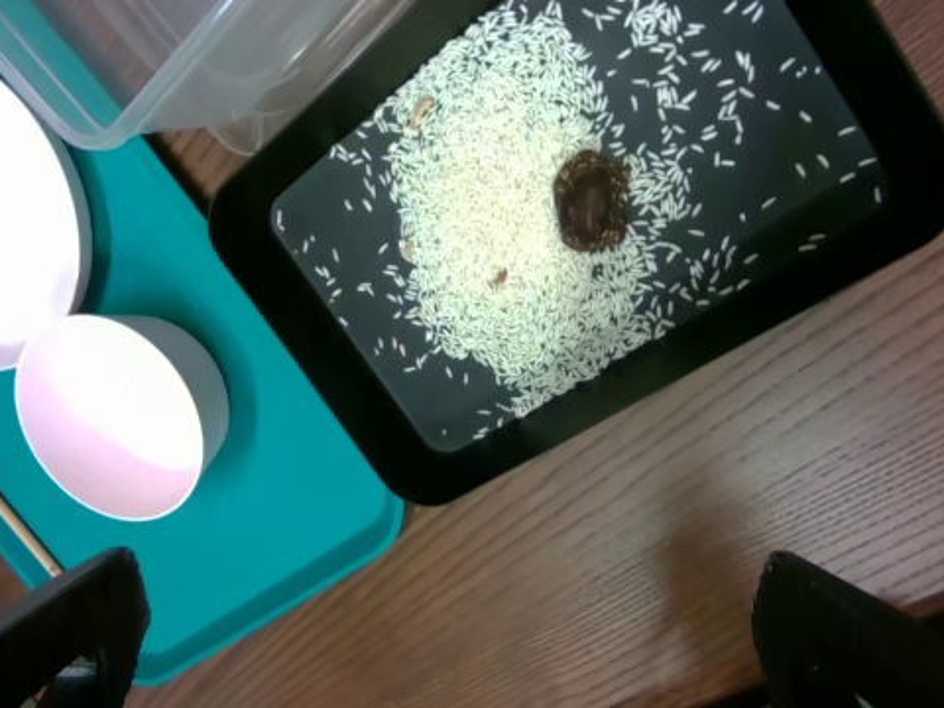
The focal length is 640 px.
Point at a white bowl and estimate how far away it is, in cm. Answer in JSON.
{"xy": [122, 402], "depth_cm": 38.7}
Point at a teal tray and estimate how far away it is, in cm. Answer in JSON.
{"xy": [288, 518], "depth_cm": 39.3}
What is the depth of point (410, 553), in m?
0.38
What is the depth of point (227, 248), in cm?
31.0
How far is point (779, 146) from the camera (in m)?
0.27
